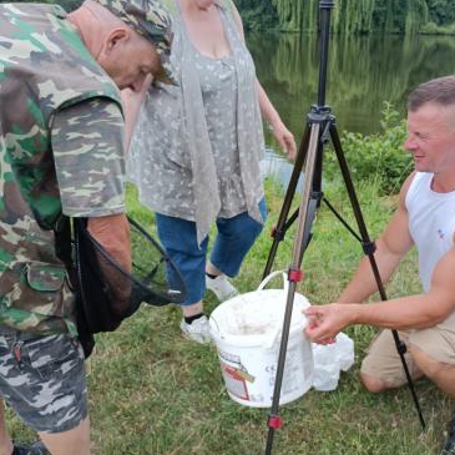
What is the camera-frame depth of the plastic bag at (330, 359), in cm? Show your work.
Edges: (336, 336), (336, 388)
Actual size across the view ≈ 25.6 cm
Size in pixels = 388 − 336 = 52 px
Focal length ≈ 520 px
Distance from the camera = focal length × actual size / size in pixels = 520 × 25.6 / 52 = 256.0 cm
